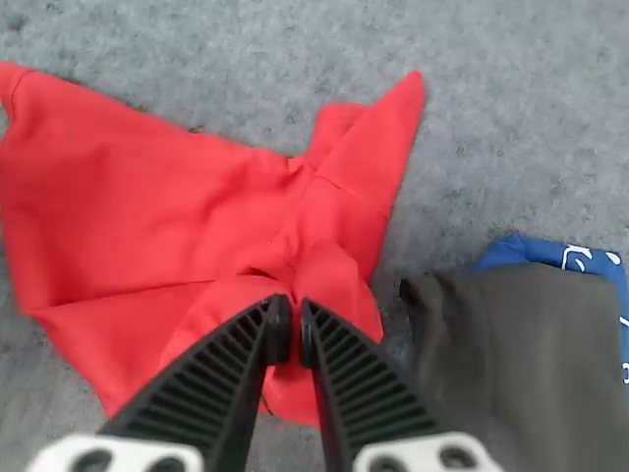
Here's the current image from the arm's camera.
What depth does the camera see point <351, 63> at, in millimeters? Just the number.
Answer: 323
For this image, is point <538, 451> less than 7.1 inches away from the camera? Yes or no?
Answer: no
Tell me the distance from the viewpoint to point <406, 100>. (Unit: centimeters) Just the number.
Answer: 31.1
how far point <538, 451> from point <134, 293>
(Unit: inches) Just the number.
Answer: 9.6
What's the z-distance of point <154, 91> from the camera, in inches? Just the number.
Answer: 11.8
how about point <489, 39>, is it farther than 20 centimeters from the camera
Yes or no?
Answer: yes
